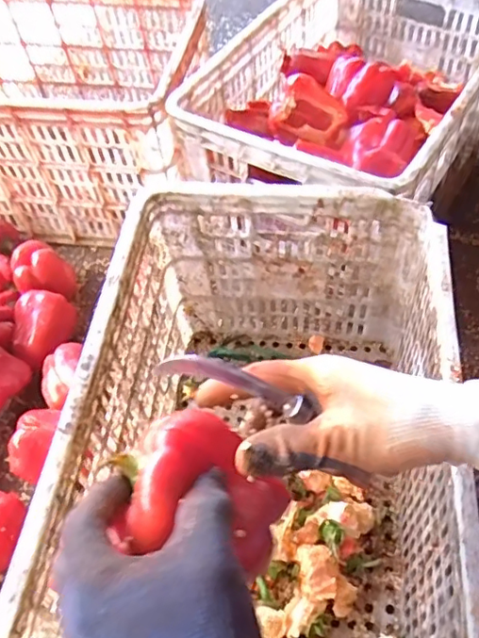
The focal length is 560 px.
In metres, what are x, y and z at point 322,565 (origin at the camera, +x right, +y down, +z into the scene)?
(0.094, 0.277, 0.610)

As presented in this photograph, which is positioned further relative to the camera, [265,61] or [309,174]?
[265,61]

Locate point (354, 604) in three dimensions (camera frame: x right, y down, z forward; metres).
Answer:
(0.133, 0.333, 0.628)

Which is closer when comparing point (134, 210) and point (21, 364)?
point (134, 210)

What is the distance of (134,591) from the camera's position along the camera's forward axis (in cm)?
27.0

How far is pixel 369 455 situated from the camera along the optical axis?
1.058 ft

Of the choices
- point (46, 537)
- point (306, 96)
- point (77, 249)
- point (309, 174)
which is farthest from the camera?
point (77, 249)

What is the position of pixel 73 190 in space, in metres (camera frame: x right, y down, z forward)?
(-0.255, -0.196, 0.907)

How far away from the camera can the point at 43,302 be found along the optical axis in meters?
0.85

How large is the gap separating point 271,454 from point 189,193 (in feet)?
1.37

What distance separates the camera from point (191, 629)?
0.26 meters

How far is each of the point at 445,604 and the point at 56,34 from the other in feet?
3.42

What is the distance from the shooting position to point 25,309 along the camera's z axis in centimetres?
84.9

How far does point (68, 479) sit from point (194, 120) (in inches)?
18.72

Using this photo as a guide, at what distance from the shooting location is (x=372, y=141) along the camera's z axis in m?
0.78

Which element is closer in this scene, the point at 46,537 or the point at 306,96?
the point at 46,537

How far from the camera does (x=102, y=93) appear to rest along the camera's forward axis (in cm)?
109.2

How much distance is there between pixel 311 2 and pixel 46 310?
60.9cm

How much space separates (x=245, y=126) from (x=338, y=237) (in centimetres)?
24.2

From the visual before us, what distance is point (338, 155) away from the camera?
777 millimetres

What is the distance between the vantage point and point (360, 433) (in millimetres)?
323

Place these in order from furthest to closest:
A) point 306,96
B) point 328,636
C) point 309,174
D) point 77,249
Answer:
point 77,249 > point 306,96 > point 309,174 > point 328,636

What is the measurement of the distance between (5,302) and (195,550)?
717 mm
